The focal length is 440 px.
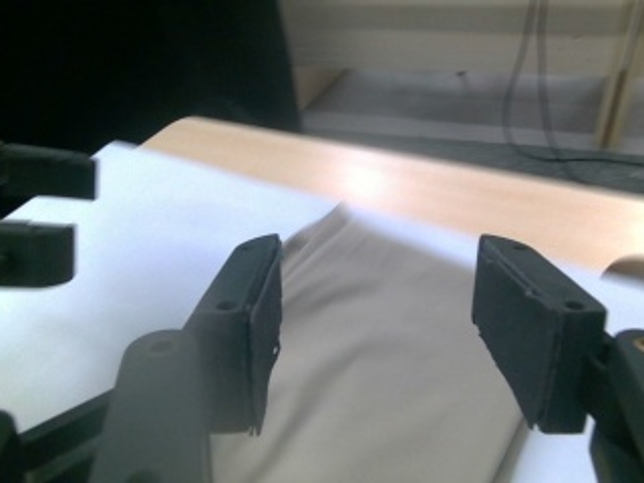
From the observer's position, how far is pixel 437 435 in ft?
0.69

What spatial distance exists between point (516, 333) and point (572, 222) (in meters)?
0.28

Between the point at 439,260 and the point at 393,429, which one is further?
the point at 439,260

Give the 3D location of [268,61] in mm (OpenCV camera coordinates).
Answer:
(-149, -507, 1235)

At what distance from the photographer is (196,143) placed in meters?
0.52

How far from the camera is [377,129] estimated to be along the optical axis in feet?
5.55

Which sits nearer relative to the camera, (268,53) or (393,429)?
(393,429)

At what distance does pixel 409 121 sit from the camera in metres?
1.68

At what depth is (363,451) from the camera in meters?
0.21

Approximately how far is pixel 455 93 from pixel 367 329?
1693mm

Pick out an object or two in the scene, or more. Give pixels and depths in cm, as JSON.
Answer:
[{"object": "cloth", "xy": [367, 371], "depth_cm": 24.3}]

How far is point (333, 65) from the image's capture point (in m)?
1.56

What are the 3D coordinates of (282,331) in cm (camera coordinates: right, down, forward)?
(-2.4, 5.6, 27.7)

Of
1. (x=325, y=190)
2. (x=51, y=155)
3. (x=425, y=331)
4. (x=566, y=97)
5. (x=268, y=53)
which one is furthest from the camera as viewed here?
(x=566, y=97)

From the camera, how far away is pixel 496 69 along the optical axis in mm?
1297

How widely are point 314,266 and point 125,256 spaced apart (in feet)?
0.55

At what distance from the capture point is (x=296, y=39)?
5.094ft

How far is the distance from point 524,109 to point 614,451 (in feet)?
5.65
